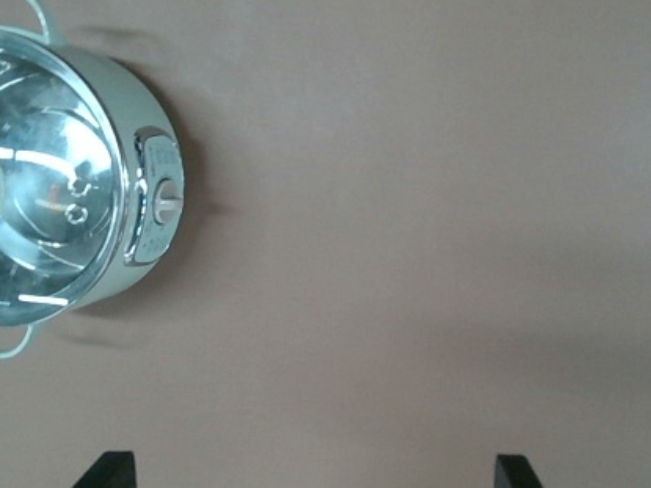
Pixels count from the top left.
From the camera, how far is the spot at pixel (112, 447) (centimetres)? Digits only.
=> 67.6
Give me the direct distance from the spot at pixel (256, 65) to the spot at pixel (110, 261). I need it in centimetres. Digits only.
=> 23.5
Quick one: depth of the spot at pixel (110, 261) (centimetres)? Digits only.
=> 50.2
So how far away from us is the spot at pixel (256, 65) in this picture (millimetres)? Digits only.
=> 595
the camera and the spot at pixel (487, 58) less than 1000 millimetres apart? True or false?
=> true
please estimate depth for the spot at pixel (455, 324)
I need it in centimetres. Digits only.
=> 60.1
